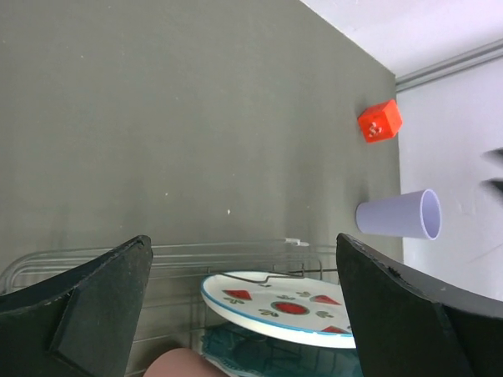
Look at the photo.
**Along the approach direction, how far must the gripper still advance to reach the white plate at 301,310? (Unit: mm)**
49 millimeters forward.

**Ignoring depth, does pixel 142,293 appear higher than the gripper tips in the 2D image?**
No.

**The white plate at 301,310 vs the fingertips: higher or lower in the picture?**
The white plate at 301,310 is lower in the picture.

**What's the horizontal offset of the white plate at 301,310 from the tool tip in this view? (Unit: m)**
0.062 meters to the right, approximately.

